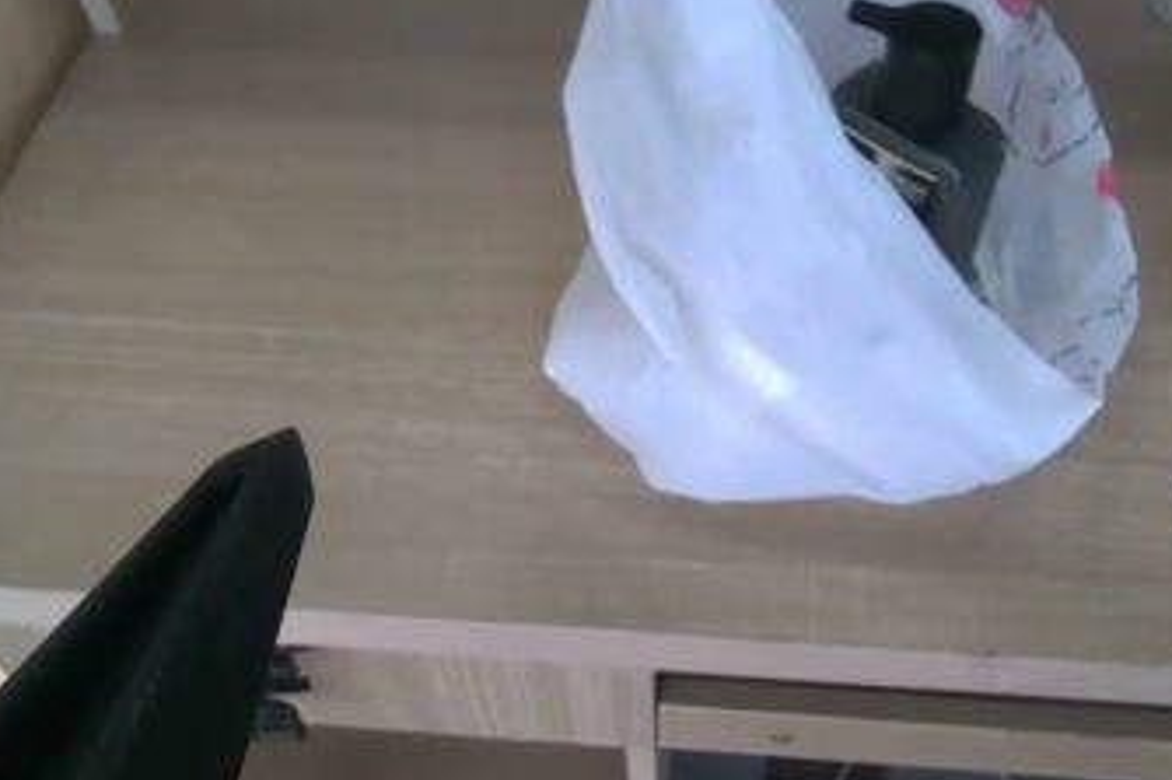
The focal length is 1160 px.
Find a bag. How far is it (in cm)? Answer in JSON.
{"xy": [781, 351], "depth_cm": 38.5}
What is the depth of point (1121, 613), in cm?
40.9
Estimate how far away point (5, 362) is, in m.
0.47
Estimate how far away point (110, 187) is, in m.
0.53
